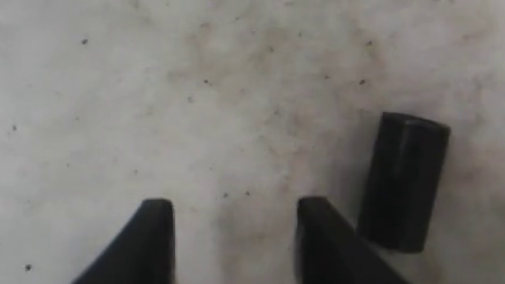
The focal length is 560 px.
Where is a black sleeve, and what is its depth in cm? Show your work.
Location: (405, 180)
Edges: (386, 249), (418, 116)
Size in the image = √((418 − 386)² + (249 − 116)²) = 137 px
Actual size ≈ 3.5 cm
Distance = focal length × actual size ÷ size in the image = 560 × 3.5 ÷ 137 = 14.3 cm
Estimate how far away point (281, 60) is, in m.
0.16
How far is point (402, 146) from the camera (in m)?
0.14
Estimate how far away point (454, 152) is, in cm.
15.6
